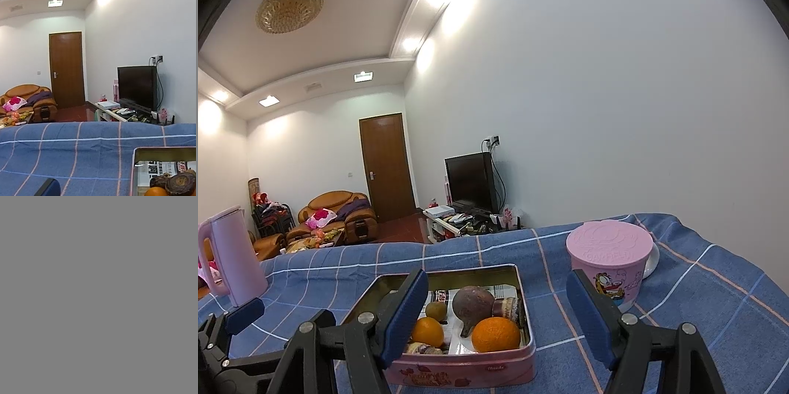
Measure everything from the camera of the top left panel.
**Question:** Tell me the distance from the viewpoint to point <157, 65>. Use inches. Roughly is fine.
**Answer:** It's about 64 in away.

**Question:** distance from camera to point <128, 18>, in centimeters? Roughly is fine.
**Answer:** Its depth is about 213 cm.

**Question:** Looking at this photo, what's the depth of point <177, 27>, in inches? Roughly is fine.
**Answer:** I'd say 51 in.

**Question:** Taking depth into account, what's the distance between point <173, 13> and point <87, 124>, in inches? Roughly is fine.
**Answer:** I'd say 59 in.

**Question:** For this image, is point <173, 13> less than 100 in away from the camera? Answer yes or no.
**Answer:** Yes.

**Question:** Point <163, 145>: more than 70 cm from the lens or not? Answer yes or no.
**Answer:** No.

